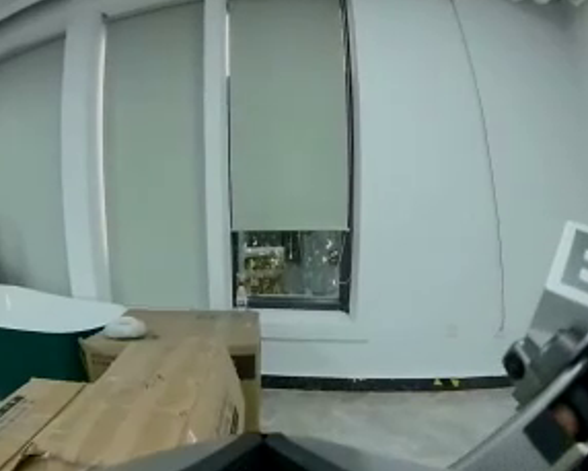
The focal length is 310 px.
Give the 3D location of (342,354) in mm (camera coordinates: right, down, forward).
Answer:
(300, 704, 1765)

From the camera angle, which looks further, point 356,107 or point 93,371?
point 356,107

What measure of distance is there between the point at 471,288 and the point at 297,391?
1.219 meters

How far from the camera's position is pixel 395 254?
1738mm

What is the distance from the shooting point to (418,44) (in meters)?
1.682

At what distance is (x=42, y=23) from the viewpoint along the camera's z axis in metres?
1.643

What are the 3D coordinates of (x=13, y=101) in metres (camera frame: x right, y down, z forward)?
(-2.099, -1.132, 1.790)

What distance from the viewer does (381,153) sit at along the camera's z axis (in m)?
1.716

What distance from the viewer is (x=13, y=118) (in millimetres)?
1793

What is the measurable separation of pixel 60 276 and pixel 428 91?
265.9 centimetres

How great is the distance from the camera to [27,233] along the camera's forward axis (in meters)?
1.825

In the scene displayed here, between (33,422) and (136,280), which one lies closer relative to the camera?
(33,422)

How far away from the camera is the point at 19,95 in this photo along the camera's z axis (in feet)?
5.865

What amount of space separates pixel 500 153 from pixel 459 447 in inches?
63.72

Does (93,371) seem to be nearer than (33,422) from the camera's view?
No

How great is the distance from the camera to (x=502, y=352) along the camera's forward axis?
1.735m

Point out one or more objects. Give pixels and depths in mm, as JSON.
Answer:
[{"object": "green tub", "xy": [25, 330], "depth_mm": 1098}]

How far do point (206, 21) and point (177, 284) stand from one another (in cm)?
165.6
